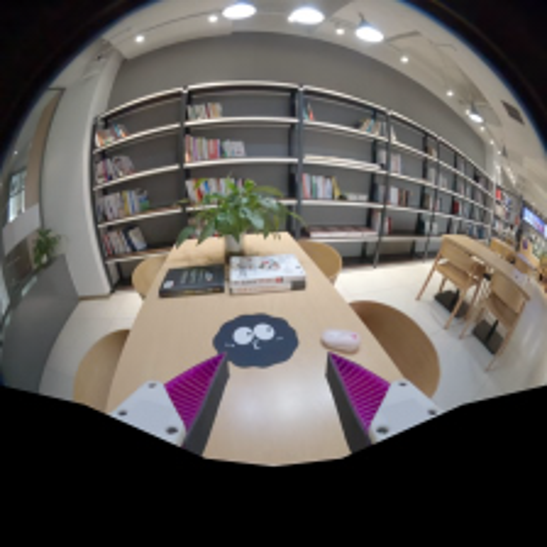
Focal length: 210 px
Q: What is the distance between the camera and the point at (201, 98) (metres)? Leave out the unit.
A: 1.578
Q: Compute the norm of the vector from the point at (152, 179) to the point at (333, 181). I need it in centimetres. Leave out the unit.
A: 200.4
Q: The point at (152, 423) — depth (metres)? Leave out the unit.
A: 0.061
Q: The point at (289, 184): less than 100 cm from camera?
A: no
